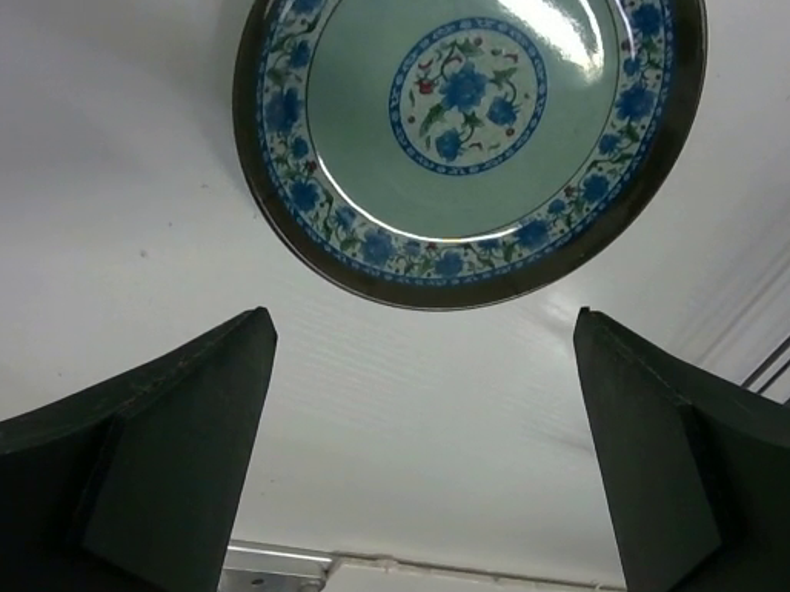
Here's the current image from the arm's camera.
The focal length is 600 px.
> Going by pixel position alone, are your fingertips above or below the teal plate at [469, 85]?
Below.
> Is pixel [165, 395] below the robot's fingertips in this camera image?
Yes.
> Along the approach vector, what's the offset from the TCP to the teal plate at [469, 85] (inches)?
Approx. 3.3 inches.
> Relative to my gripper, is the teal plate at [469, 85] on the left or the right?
Right.
